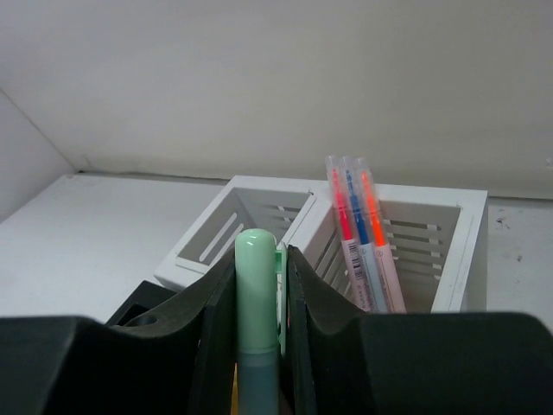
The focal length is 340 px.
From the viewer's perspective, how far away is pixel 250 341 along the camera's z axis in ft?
0.372

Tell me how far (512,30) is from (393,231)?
0.597ft

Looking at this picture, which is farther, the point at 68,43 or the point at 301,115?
the point at 68,43

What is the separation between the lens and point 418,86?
1.041 ft

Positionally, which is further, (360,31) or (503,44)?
(360,31)

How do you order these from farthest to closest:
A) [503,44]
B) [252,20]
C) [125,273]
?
1. [125,273]
2. [252,20]
3. [503,44]

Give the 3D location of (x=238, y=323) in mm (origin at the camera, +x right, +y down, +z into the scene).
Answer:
(-13, 39, 116)

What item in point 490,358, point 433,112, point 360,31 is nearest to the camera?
point 490,358

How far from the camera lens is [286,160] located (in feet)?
1.581

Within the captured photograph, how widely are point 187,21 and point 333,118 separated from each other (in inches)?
7.98

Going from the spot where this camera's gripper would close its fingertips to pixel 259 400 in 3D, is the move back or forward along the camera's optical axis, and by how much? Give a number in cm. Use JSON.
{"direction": "back", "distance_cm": 3.6}

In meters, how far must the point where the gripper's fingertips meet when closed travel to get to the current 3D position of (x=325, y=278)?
0.084

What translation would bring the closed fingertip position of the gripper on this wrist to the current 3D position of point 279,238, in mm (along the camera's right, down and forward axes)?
(6, 5, 145)

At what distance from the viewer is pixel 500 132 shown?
0.311m

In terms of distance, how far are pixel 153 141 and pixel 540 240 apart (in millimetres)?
584

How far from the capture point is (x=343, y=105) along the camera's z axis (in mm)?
372

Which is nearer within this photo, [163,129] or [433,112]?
[433,112]

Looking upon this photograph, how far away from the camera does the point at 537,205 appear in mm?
322

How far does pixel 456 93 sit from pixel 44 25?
60.9 centimetres

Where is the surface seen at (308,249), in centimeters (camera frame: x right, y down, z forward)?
(1.8, 2.3, 20.2)

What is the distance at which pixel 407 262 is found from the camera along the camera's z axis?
0.781 feet

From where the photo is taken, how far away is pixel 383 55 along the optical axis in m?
0.312

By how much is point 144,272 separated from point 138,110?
0.284 metres

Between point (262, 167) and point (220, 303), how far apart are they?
43.7 cm

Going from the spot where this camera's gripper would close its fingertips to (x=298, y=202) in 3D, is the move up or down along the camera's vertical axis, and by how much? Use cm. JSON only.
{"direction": "up", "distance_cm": 2.4}

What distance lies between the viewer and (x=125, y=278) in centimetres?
46.4

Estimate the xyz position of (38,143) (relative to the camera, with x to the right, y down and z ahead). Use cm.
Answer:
(-62.6, -17.4, 88.2)
